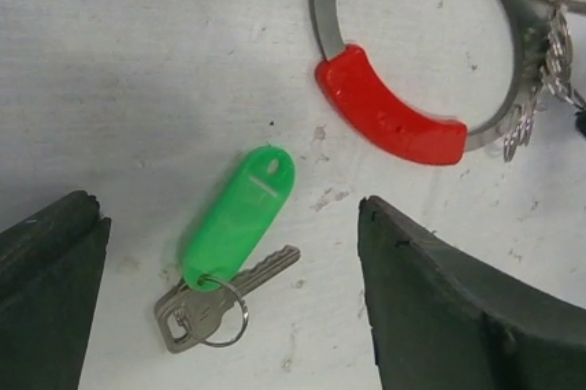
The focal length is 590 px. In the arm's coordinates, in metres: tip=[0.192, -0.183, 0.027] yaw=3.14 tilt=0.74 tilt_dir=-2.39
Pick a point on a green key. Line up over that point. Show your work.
Green key: pixel (237, 214)
Going straight down, the gripper lands at: (188, 173)
Error right in the image ~ 0.013 m
Error up in the image ~ -0.015 m
Image right, in the arm's axes = (cos(yaw), sin(yaw)) = (cos(3.14), sin(3.14)) = (-1.000, 0.002)
Image up, in the arm's axes = (-sin(yaw), cos(yaw)) = (-0.002, -1.000)
Move = error right * image right + error up * image up = 0.013 * (-1.000, 0.002) + (-0.015) * (-0.002, -1.000) = (-0.013, 0.015) m
Target = tip + move = (0.192, -0.183) + (-0.013, 0.015) = (0.179, -0.168) m
Length of the move = sqrt((-0.013)**2 + 0.015**2) = 0.01985 m
Already lined up (within 0.02 m)? 0.01985 < 0.02, so yes
